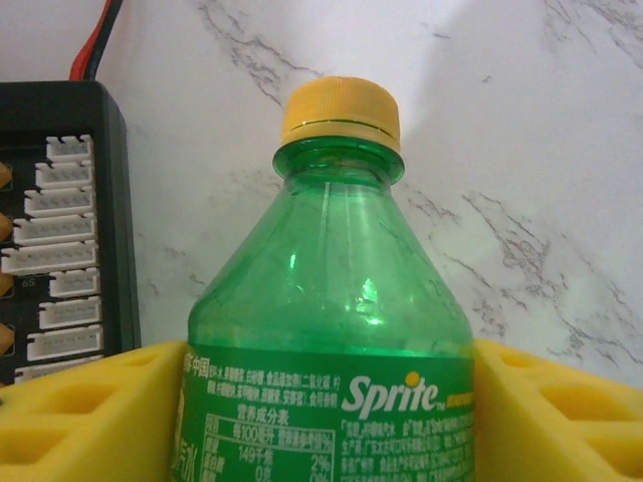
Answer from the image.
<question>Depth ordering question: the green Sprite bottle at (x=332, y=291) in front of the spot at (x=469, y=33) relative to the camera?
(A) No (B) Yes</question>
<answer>B</answer>
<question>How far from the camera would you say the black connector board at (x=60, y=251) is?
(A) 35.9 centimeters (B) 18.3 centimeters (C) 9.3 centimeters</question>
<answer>C</answer>
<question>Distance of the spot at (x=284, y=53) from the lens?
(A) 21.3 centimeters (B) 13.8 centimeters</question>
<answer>B</answer>
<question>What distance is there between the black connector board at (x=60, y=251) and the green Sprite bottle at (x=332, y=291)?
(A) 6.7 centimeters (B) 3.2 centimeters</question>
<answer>A</answer>
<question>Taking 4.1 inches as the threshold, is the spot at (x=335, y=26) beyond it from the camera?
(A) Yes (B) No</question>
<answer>A</answer>
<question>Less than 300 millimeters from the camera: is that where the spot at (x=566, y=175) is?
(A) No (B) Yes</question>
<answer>B</answer>
